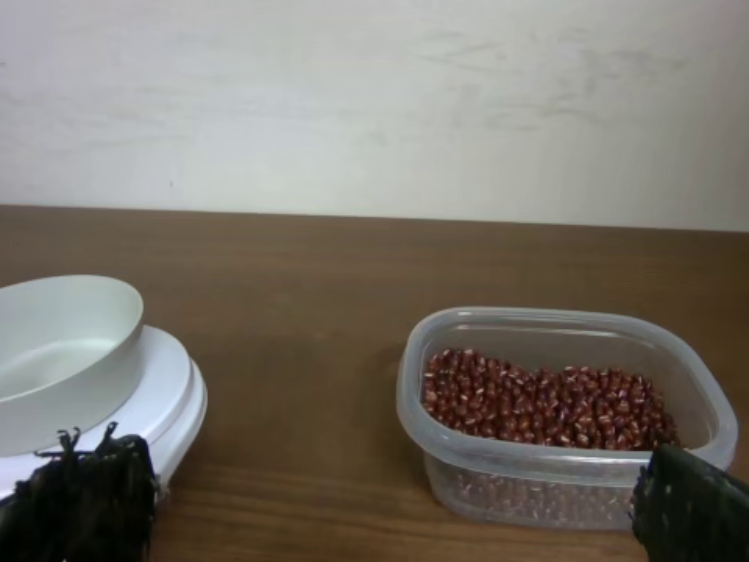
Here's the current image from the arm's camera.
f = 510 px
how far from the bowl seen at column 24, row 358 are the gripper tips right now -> 0.328 metres
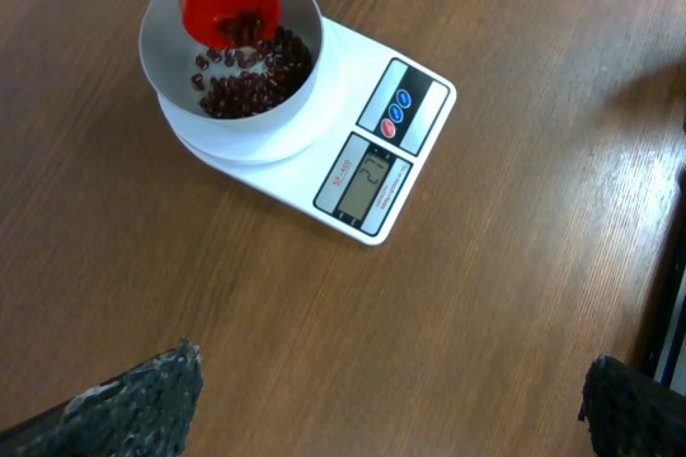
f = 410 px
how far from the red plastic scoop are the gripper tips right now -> 0.248 metres
